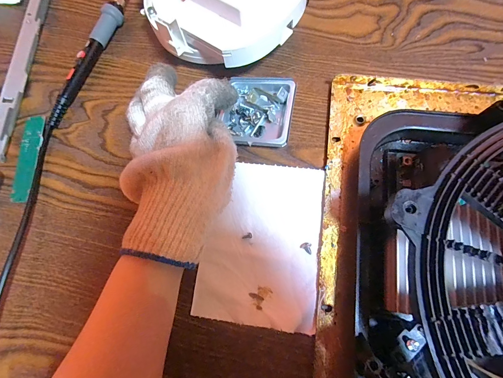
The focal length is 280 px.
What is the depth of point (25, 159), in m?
0.266
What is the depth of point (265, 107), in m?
0.258
